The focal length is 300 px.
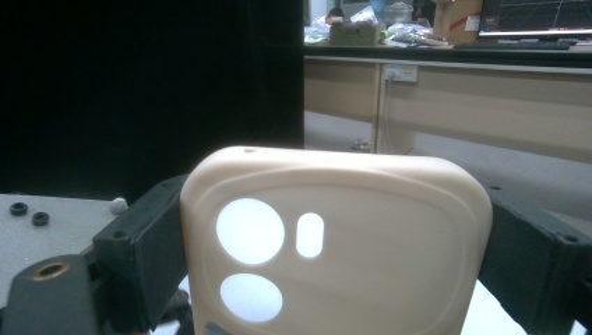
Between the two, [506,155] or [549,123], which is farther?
[506,155]

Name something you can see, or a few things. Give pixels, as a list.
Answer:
- case (335, 244)

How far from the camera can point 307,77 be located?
1.98 metres

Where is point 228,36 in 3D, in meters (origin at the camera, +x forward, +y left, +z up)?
(1.297, 0.290, 0.561)

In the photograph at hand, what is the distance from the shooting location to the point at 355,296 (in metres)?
0.08

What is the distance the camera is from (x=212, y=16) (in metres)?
1.19

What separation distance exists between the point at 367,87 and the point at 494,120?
0.66m

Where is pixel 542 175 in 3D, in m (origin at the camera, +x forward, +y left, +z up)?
(1.758, -1.440, -0.043)

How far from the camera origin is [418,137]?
2246 millimetres

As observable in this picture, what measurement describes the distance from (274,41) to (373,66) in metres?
0.59

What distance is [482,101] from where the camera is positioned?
4.595 ft

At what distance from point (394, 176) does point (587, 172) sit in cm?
227.4

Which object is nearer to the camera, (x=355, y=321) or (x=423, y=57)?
(x=355, y=321)

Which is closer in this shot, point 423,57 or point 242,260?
point 242,260

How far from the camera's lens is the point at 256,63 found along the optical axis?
141.3cm

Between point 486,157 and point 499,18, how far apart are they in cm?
82.1

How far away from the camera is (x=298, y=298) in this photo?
0.265ft

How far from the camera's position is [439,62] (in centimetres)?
98.7
